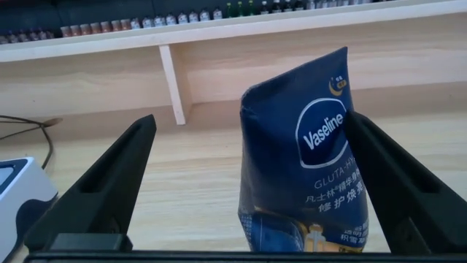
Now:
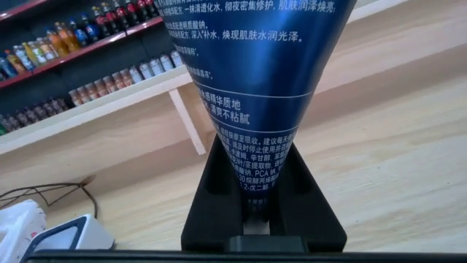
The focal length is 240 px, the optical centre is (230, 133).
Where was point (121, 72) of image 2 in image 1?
[122, 22]
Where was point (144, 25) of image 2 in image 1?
out of view
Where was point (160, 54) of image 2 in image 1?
[167, 13]
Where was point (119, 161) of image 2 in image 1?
[91, 111]
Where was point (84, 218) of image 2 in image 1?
[24, 161]
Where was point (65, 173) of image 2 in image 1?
[28, 109]
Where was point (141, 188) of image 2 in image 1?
[105, 144]
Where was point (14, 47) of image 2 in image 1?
out of view
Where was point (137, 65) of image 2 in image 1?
[140, 19]
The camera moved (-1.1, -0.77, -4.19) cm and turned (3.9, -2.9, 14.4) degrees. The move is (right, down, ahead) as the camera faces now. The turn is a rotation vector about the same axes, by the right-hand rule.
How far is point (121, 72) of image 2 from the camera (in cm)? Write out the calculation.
Same point in image 1: (122, 22)
Lens distortion: small
With the camera's turn undone = (122, 22) rotated by (-3.9, 2.9, -14.4) degrees = (118, 70)
Disparity in x = 118 − 121 = -3 px, too small to triangulate
Estimated depth ≈ 173.1 cm
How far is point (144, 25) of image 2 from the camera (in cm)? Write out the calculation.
Same point in image 1: out of view, so can't triangulate
Estimated depth ≈ 164.3 cm
